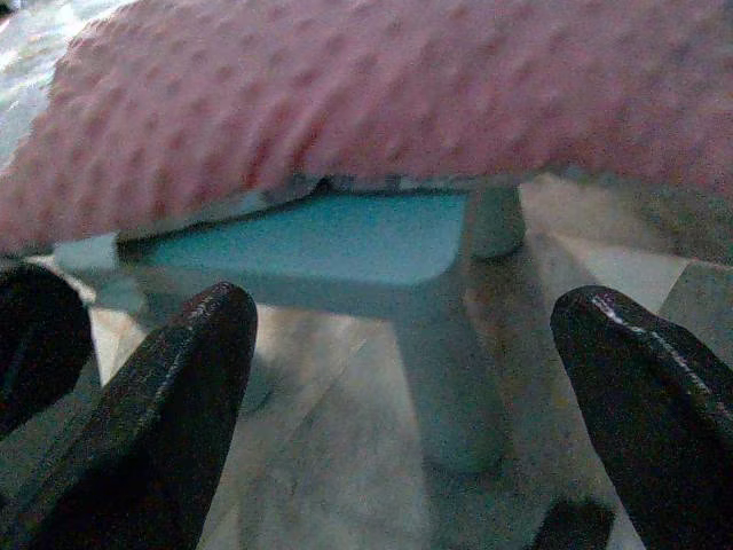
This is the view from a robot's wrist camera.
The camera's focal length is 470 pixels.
What's the depth of the point at (343, 107) in this frame in cm?

21.4

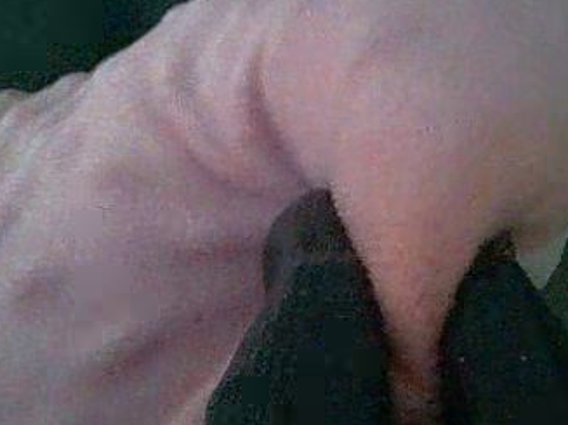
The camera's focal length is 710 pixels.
What's the depth of the point at (270, 68) in this frame in cm?

10.4

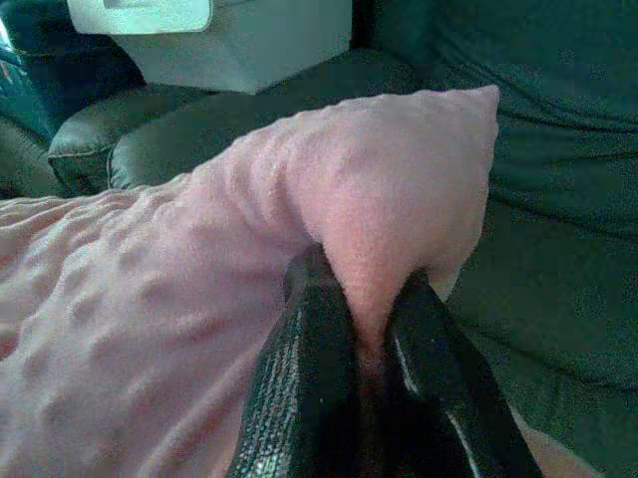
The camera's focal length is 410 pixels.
What's the depth of the point at (152, 272) in this frame in cm?

11.2

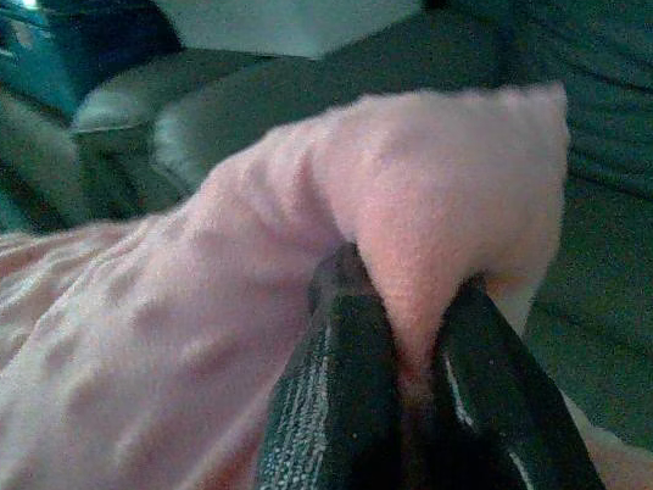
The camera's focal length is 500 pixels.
What's the depth of the point at (367, 329) in this frame in cm?

6.6

